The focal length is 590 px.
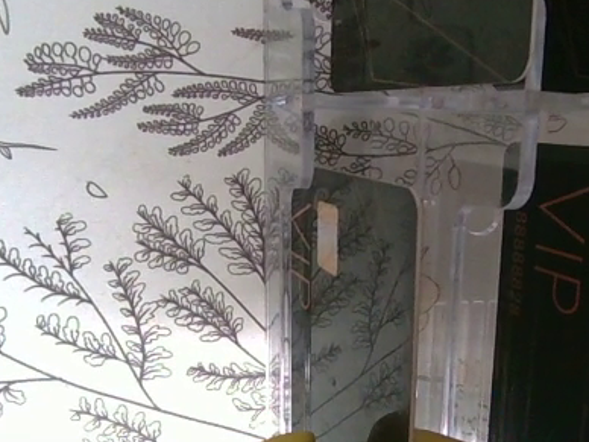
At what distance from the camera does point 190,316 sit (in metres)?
0.124

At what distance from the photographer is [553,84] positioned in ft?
0.257

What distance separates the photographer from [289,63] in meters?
0.116

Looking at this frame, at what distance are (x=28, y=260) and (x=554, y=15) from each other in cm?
10.3

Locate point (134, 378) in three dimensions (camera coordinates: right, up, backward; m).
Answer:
(-0.033, -0.033, -0.125)

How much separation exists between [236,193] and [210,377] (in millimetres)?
39

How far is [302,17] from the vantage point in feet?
0.376

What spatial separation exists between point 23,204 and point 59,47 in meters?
0.030

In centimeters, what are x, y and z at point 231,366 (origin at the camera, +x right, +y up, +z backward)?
(-1.3, -3.1, -12.6)

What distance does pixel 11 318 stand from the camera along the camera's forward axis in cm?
12.2

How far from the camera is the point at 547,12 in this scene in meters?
0.078

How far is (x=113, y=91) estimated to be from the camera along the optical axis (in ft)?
0.379

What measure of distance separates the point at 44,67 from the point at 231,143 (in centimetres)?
3.7

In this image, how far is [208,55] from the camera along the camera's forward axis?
0.115 metres
